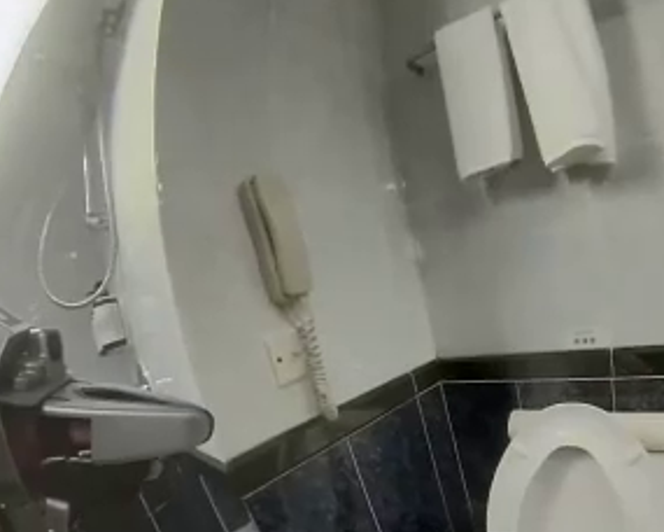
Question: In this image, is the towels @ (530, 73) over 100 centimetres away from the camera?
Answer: no

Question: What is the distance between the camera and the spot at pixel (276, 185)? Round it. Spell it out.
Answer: sixty-five centimetres

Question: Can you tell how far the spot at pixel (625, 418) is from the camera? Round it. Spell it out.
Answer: forty-seven centimetres

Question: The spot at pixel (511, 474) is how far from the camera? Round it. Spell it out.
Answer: forty-eight centimetres

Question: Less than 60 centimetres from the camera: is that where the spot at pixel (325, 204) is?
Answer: no

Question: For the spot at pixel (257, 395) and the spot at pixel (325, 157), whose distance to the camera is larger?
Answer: the spot at pixel (325, 157)

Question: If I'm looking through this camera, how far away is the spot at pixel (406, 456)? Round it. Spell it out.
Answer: seventy-four centimetres

